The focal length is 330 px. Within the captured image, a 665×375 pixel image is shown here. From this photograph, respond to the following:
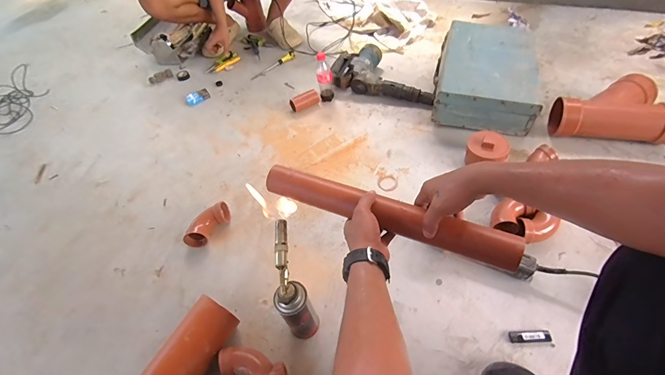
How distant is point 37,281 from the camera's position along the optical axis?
887mm

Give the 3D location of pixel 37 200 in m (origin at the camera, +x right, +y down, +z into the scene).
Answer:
(-0.949, 0.041, 1.058)

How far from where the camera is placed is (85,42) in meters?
1.80

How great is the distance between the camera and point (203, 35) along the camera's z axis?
1.54 meters

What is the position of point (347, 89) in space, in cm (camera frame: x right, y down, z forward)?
(5.8, -37.0, 125.2)

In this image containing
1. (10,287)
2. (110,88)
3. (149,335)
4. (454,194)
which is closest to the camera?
(454,194)

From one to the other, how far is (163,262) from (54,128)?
88.0 centimetres

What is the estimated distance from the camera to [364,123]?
44.95 inches

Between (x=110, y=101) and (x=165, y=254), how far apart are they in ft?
2.87

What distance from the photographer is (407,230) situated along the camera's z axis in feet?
1.76

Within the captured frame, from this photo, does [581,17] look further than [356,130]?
Yes

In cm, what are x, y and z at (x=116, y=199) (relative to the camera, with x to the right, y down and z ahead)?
(-68.9, 3.7, 104.8)

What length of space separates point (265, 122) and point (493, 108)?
75.4cm

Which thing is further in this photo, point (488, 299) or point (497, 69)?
point (497, 69)

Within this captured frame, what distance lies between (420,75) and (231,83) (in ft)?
2.56

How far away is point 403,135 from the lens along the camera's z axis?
108.9 cm

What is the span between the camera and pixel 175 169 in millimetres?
1110

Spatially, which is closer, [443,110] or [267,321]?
[267,321]

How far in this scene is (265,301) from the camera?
2.578ft

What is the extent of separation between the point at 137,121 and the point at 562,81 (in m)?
1.55

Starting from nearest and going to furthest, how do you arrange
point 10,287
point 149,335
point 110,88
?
point 149,335
point 10,287
point 110,88

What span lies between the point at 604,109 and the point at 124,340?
4.293 ft

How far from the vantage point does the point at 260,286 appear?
0.81 m
